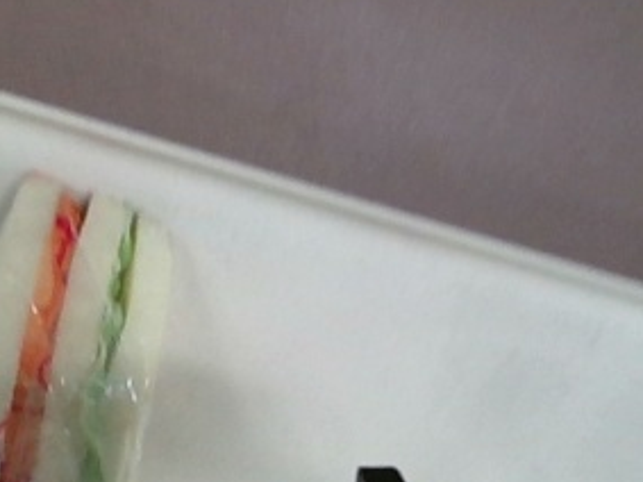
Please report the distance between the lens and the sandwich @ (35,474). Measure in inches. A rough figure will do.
Roughly 9 inches.

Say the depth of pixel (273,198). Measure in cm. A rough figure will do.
It's roughly 27 centimetres from the lens.

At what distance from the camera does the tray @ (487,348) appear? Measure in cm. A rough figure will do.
Approximately 29 centimetres.

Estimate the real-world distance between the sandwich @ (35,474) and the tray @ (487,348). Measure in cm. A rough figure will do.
I'd say 14 centimetres.

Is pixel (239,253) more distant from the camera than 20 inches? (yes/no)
no

